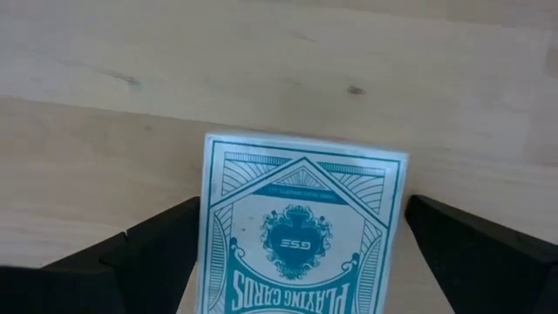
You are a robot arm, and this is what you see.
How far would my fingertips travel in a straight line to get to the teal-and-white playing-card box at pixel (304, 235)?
0.8 in

